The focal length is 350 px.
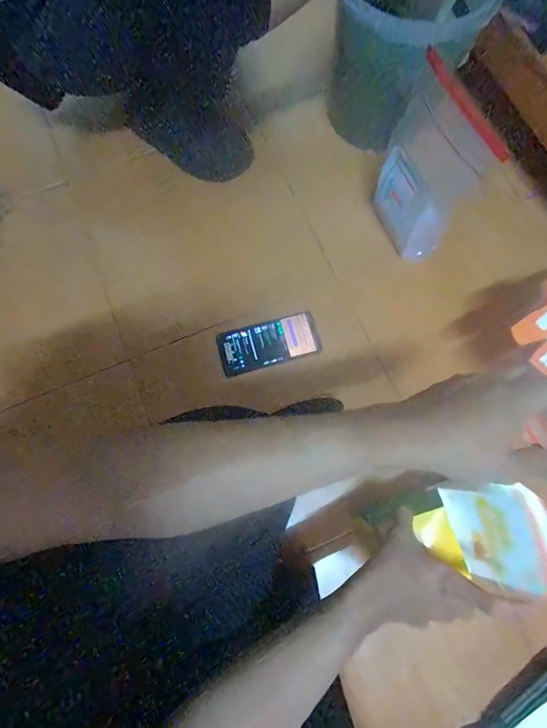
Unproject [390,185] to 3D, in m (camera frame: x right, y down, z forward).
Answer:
(0.209, -0.320, 0.633)

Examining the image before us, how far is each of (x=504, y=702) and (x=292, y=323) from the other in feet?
2.041

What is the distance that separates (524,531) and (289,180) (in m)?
0.693

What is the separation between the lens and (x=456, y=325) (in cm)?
68.6

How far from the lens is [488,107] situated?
0.580 meters

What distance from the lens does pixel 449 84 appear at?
0.538 metres

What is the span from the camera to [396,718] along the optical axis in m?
0.546

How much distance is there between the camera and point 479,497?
45.1 centimetres

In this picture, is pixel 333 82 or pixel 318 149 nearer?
pixel 333 82

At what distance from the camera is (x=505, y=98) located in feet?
1.900

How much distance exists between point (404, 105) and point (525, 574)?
0.682m

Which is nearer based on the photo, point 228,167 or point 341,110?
point 341,110

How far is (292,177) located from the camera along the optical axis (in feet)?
2.343

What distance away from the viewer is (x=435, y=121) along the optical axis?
56.3 cm

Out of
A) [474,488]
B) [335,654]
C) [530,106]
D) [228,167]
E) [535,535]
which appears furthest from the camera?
[228,167]

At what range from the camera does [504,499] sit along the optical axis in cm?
43.5

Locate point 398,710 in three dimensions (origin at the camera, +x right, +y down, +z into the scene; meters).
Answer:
(0.195, 0.544, 0.554)

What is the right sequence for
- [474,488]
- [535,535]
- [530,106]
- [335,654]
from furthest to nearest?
[530,106]
[474,488]
[535,535]
[335,654]

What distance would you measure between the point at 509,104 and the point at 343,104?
270mm

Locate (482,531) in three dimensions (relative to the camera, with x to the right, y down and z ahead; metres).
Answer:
(0.258, 0.206, 0.435)

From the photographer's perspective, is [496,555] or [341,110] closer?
[496,555]

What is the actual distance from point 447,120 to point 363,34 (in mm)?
183

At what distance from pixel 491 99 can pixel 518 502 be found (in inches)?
24.42
